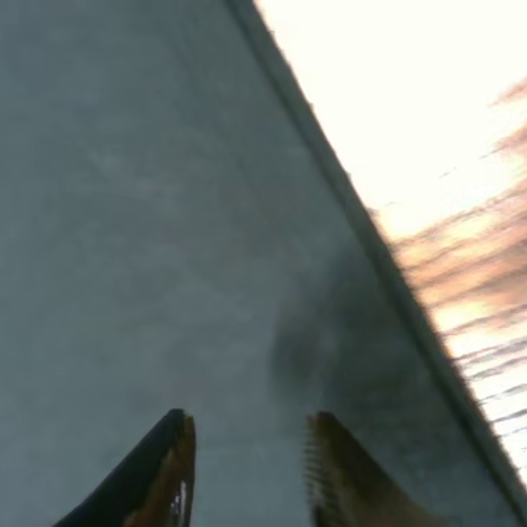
### Work out how much the end effector should move sideways and vertically to point at the flat fabric at pixel (47, 220). Measure in centimetres. Number only. Positive means right and up.
[-6.3, 2.1]

### What is the projected distance from the fingertips to the flat fabric at pixel (47, 220) along the approach direction? Measure in centimetres. Number only.
6.8

